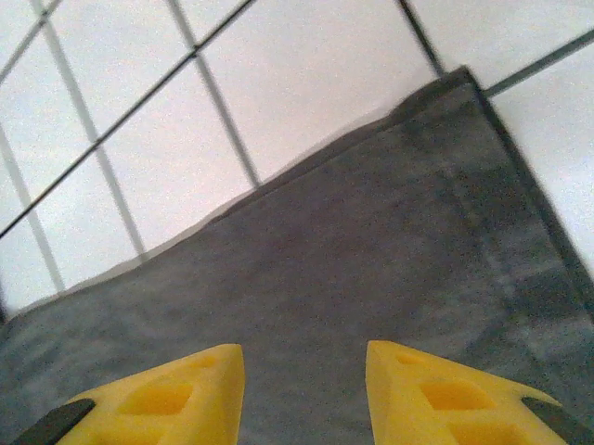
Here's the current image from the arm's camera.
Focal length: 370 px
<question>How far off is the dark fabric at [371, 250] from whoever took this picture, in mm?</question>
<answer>Around 168 mm.</answer>
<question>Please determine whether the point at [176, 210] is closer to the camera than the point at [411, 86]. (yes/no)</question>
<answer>No.</answer>
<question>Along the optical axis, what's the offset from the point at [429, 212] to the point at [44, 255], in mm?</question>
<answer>About 132 mm further away.</answer>
